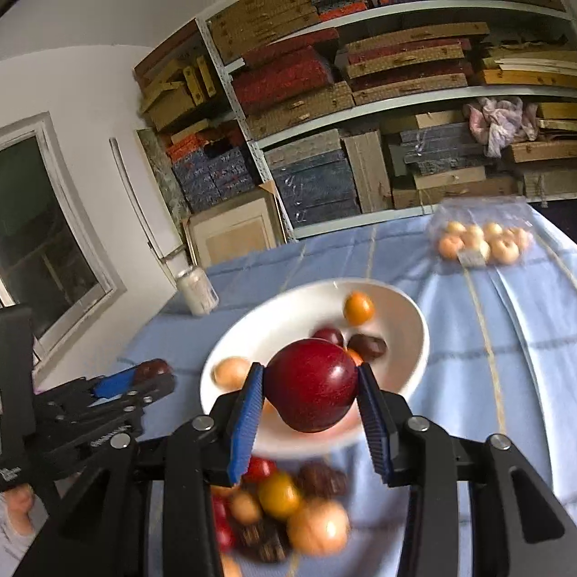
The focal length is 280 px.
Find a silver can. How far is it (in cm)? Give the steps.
Location: (200, 296)
Edge pixels: (184, 299), (211, 283)
Size in the image = √((211 - 184)² + (299 - 283)²) = 31 px
Actual size ≈ 6.1 cm
Distance = focal length · actual size / size in the image = 280 · 6.1 / 31 = 55.1 cm
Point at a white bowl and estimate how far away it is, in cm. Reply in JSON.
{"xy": [286, 318], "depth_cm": 39.2}
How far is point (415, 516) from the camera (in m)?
0.044
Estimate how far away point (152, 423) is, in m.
0.317
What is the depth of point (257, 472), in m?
0.200
